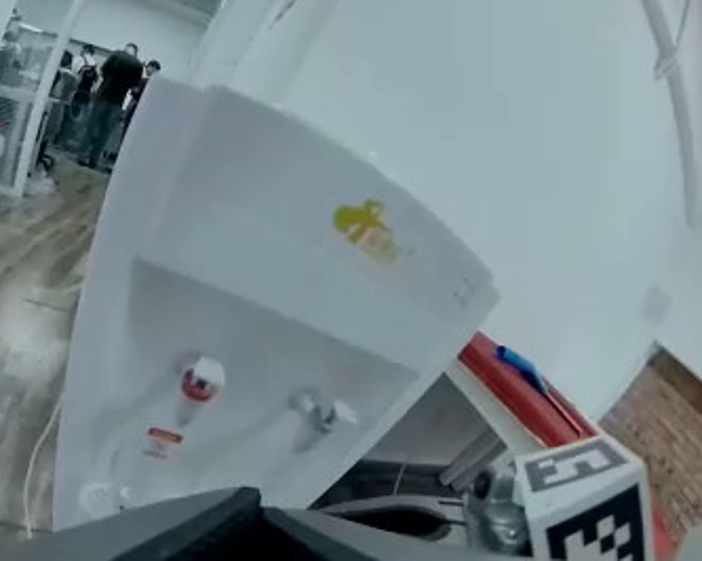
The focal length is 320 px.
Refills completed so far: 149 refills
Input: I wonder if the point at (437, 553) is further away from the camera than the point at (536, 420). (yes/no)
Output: no
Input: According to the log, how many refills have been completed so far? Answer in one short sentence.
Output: So far, 149 refills have been completed.
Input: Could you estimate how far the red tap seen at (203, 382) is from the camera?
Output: about 177 mm
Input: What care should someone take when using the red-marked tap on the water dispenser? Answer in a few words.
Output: Beware of hot water
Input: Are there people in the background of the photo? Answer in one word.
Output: Yes
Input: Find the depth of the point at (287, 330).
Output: about 216 mm
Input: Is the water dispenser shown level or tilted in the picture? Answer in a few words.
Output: Tilted in the picture
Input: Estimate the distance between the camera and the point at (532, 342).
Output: about 1267 mm
